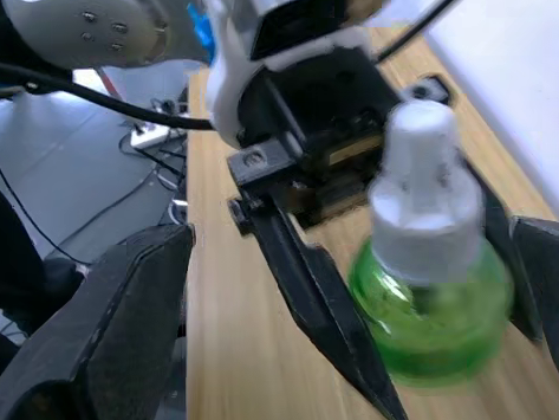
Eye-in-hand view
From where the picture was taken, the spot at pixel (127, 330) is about 7.1 cm away.
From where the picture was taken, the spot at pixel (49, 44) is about 22.5 cm away.
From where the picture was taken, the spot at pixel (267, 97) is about 15.0 cm away.
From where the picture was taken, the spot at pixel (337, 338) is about 12.3 cm away.
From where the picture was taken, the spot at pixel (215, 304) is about 36.0 cm away.
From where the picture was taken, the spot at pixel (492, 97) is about 43.5 cm away.
